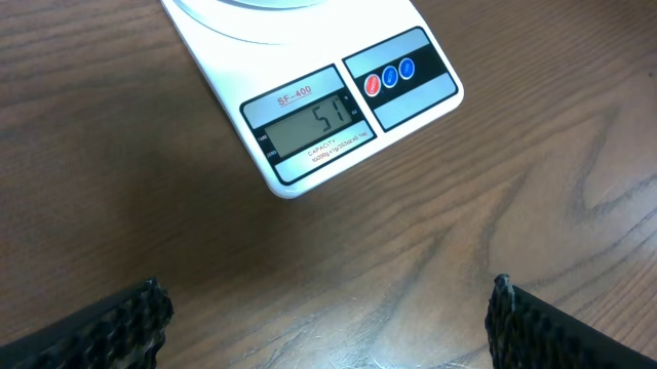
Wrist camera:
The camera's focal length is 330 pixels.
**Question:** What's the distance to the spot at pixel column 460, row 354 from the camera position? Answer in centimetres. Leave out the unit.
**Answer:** 19

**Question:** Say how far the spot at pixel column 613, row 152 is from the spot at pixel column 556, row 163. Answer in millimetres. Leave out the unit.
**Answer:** 55

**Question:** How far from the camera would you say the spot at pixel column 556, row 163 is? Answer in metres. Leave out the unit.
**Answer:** 0.24

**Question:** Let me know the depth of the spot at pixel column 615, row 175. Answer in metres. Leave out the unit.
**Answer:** 0.25

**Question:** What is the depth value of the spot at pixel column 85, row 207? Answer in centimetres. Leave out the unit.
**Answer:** 18

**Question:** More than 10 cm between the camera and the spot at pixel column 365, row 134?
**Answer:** yes

